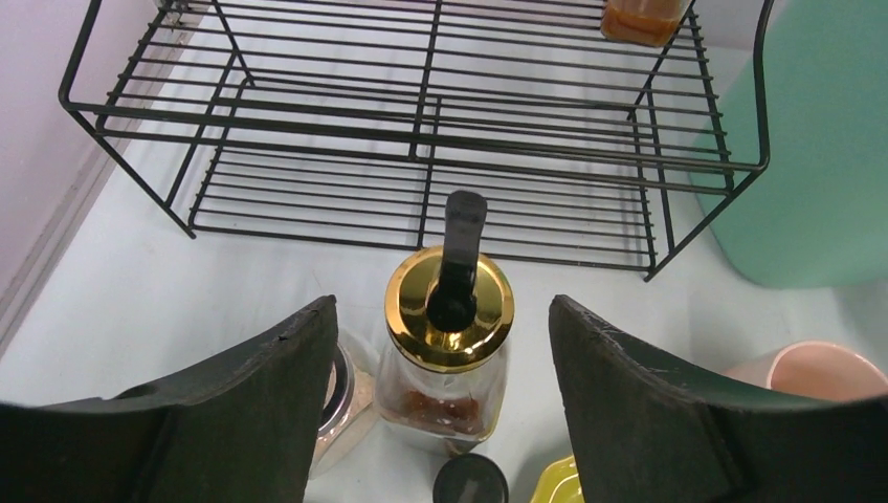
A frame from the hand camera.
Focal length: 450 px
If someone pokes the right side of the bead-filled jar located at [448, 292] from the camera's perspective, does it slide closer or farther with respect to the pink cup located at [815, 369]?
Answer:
farther
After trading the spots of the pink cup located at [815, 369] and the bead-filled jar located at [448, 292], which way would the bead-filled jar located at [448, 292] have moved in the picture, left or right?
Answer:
right
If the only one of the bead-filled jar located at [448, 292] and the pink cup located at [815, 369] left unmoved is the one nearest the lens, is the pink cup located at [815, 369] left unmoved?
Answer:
no
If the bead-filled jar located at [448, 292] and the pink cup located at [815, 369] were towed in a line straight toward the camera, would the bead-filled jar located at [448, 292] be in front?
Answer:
yes
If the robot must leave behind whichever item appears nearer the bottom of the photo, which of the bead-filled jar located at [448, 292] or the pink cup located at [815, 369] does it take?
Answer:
the bead-filled jar
